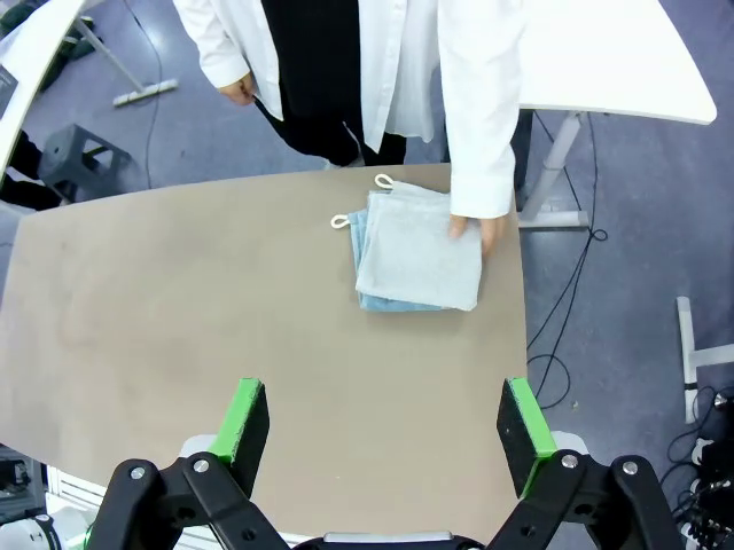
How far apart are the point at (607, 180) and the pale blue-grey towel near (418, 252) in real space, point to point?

53.0 inches

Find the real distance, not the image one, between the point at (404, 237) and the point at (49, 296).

31.1 inches

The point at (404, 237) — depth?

24.4 inches

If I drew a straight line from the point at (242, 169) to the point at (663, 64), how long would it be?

65.5 inches

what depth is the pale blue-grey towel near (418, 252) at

23.9 inches

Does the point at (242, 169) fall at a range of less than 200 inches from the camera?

Yep

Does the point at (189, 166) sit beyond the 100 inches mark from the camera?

Nope

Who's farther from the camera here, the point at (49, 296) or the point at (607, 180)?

The point at (607, 180)

